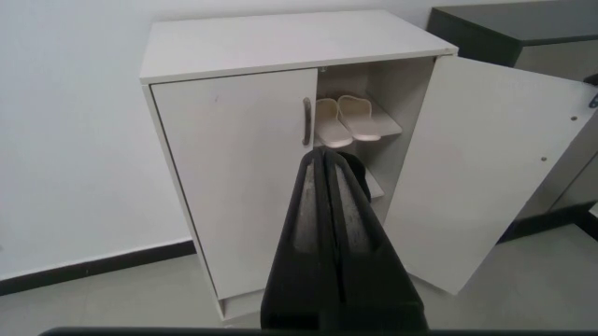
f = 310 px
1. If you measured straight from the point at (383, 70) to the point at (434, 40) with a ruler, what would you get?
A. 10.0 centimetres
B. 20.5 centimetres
B.
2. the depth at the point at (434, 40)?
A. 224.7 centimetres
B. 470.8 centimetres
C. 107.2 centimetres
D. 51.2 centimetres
D.
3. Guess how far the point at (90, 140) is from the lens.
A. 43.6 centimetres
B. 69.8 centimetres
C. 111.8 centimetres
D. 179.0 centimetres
B.
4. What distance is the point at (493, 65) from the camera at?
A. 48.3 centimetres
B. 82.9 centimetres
A.
